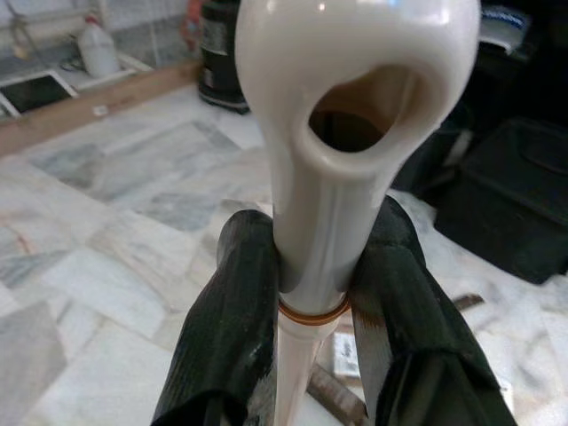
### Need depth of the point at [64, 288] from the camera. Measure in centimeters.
89.8 centimeters

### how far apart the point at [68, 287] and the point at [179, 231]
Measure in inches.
12.2 inches

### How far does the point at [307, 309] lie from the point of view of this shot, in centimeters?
9.5 centimeters

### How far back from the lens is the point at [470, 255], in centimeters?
107.5 centimeters

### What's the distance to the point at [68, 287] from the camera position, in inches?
35.5 inches

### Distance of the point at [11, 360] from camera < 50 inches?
yes

